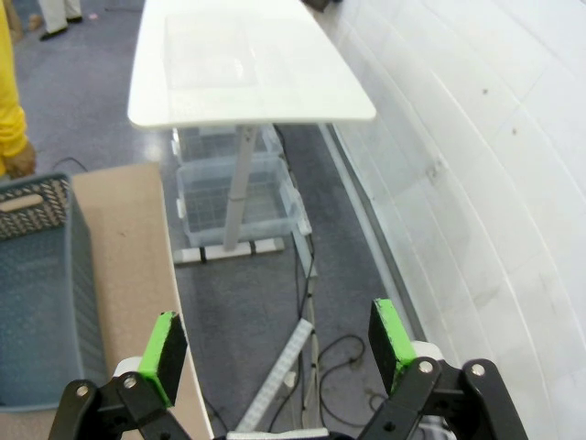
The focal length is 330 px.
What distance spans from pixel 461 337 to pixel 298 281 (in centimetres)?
75.0

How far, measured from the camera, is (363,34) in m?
1.499

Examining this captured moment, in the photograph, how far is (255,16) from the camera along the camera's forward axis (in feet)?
3.129

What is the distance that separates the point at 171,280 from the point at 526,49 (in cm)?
110.6

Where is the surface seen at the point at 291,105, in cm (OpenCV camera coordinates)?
(-0.3, -27.9, 73.1)

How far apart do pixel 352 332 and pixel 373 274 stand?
31.3cm

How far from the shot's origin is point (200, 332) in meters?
1.269

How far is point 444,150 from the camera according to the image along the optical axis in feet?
3.819

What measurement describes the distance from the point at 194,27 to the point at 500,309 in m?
1.366

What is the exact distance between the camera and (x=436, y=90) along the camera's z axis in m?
1.141

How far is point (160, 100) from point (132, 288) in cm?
42.4

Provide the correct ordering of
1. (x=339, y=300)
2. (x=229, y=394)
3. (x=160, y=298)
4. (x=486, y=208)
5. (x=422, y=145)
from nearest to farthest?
(x=160, y=298) < (x=486, y=208) < (x=229, y=394) < (x=422, y=145) < (x=339, y=300)

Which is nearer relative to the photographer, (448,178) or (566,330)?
(566,330)

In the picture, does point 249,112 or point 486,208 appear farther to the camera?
point 486,208

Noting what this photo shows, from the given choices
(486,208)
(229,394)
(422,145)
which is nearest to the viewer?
(486,208)

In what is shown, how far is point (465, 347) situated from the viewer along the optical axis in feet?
3.779

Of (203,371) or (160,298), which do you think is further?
(203,371)

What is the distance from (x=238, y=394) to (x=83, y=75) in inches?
89.06

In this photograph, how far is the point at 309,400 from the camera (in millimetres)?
1211

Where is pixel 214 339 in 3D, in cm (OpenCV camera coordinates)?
(-31.6, 45.3, 126.8)

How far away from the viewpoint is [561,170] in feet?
2.325

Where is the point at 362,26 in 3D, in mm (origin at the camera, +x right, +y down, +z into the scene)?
(361, -1051, 1497)

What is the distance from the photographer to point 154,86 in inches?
26.50
